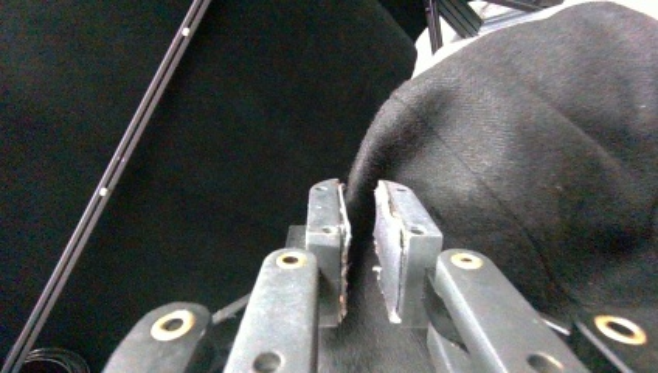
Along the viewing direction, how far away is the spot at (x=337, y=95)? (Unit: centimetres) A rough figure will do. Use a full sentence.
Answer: The distance between the lens and the spot at (x=337, y=95) is 135 cm.
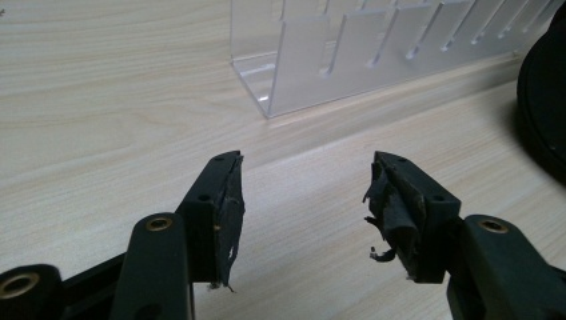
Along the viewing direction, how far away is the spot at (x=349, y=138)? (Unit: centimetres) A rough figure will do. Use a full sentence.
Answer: The distance between the lens and the spot at (x=349, y=138) is 19 cm.
